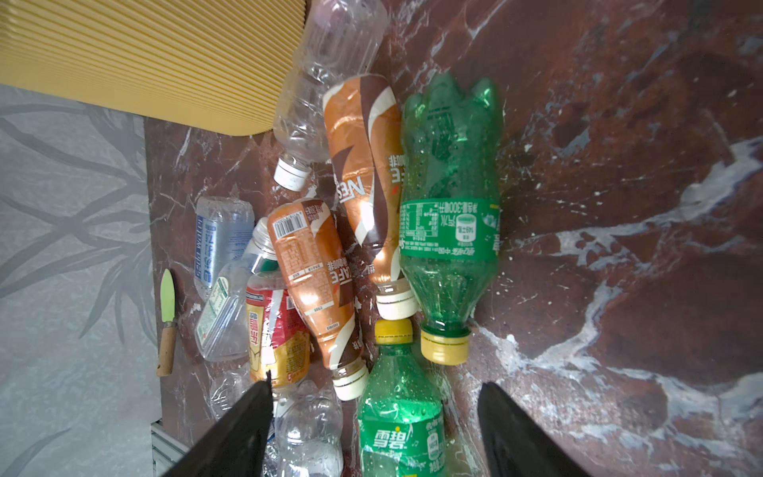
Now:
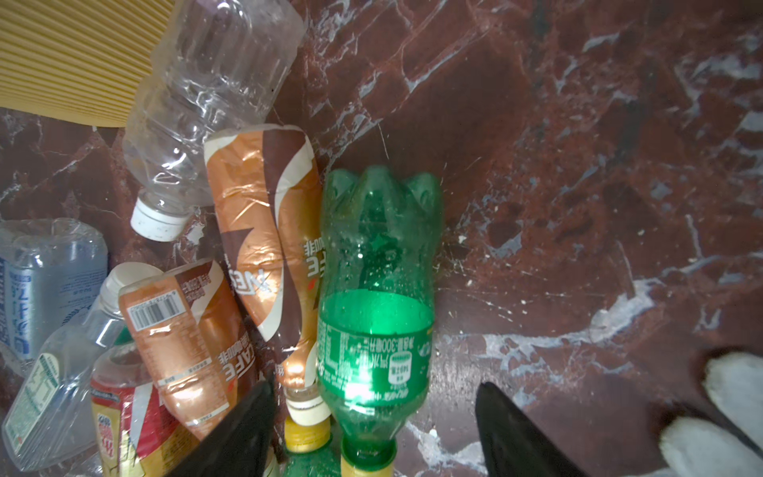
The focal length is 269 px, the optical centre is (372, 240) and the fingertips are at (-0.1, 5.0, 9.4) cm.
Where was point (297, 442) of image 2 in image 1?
[384, 335]
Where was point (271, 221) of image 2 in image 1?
[365, 138]
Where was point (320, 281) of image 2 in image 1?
[401, 189]
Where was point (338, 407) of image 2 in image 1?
[415, 271]
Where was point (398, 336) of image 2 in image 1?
[463, 200]
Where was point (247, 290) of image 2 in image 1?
[349, 196]
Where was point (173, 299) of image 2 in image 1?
[300, 217]
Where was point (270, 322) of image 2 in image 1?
[365, 222]
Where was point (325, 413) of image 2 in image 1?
[409, 308]
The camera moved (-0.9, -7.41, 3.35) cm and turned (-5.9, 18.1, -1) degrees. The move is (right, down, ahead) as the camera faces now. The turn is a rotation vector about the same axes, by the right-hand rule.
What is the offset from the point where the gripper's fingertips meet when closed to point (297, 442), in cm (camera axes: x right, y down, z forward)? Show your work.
In image 1: (384, 335)
Lens distortion: small
Without the rotation = (384, 335) rotated by (5.9, -18.1, 1) degrees = (297, 307)
Parallax in y = 307 - 442 = -135 px
Pixels from centre = 307 - 240 = 67 px
Depth = (focal length * move down - pixels from centre * move ahead) / parallax = (269 * (-7.41) - 67 * 3.35) / (-135) = (-1993.29 - 224.45) / (-135) = -2217.74 / (-135) = 16.4 cm
Right of the camera ≈ -4.6 cm
Down from the camera ≈ 11.5 cm
Offset = (right, down, depth) - fingertips = (-4.6, 11.5, 16.4) - (-0.1, 5.0, 9.4) = (-4.5, 6.5, 7.0) cm
Between the fingers? no
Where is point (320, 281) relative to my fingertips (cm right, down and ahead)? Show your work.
In image 1: (401, 189)
Lens distortion: small
Without the rotation = (401, 189) rotated by (5.9, -18.1, 1) degrees = (316, 158)
Parallax in y = 158 - 281 = -123 px
Pixels from centre = 158 - 240 = -82 px
Depth = (focal length * move down - pixels from centre * move ahead) / parallax = (269 * (-7.41) - (-82) * 3.35) / (-123) = (-1993.29 - (-274.7)) / (-123) = -1718.59 / (-123) = 14.0 cm
Right of the camera = (x - centre x) * depth / focal length = (320 - 372) * 14.0 / 269 = -2.7 cm
Down from the camera = (y - centre y) * depth / focal length = (281 - 240) * 14.0 / 269 = 2.1 cm
Offset = (right, down, depth) - fingertips = (-2.7, 2.1, 14.0) - (-0.1, 5.0, 9.4) = (-2.6, -2.9, 4.6) cm
Between the fingers? no
